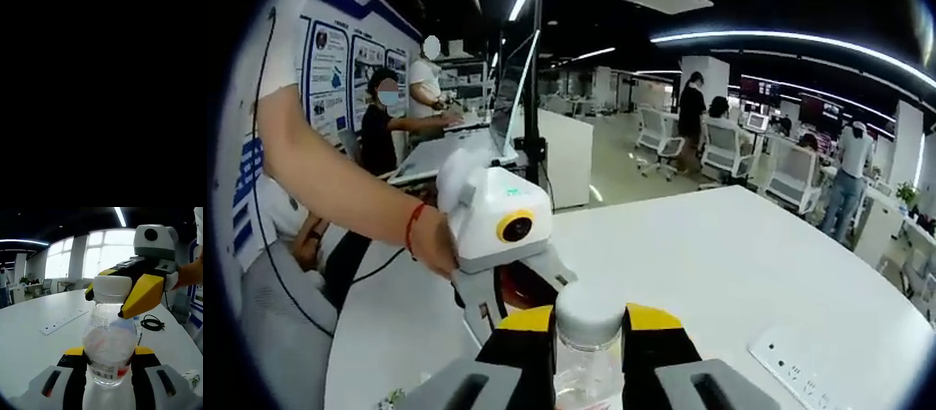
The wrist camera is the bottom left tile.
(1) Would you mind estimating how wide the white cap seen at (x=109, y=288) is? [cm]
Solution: 2 centimetres.
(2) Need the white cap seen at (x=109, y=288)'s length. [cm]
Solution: 3 centimetres.
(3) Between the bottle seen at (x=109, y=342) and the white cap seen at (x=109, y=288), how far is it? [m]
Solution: 0.04 metres.
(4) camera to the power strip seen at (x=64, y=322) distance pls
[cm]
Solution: 34 centimetres.
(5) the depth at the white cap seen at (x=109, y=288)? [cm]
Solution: 7 centimetres.
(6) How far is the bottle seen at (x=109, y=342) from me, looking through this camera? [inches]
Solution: 3 inches.
